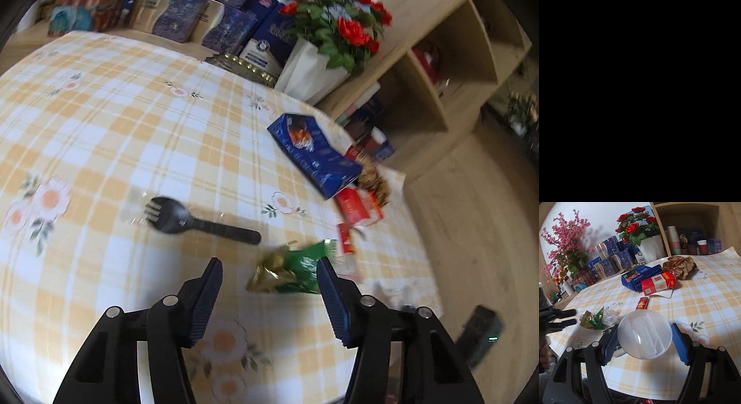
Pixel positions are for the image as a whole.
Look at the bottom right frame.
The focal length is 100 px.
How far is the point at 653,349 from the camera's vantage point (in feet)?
0.323

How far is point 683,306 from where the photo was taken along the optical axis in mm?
190

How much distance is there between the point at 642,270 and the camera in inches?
15.51

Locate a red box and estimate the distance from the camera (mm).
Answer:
[659,283], 232 mm

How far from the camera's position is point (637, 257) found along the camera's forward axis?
78.4 centimetres

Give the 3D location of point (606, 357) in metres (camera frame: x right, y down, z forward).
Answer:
(-0.029, 0.045, 0.067)

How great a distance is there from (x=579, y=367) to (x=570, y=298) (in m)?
1.199

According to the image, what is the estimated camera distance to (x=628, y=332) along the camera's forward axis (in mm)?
111

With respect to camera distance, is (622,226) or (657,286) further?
(622,226)

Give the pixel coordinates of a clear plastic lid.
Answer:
[645,334]

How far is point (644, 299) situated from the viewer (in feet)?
0.806

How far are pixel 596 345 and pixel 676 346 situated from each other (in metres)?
0.078

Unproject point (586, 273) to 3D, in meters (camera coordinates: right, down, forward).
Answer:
(-0.519, -0.276, 0.785)

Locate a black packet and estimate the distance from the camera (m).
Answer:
(610, 332), 0.096 m

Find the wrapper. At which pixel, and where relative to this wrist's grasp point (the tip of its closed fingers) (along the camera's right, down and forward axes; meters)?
(593, 320), offset (-0.125, 0.009, 0.088)

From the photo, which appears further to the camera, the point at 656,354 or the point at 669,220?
the point at 669,220

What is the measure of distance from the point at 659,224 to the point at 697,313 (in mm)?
492

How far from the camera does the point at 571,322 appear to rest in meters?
0.230

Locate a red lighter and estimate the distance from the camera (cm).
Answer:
(642, 303), 23.6 cm

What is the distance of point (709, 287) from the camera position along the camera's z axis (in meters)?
0.201

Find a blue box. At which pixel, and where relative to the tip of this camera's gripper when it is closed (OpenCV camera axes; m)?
[639,276], offset (-0.011, -0.115, 0.156)

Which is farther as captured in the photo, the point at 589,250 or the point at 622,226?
the point at 589,250

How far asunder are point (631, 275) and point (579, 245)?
910 mm
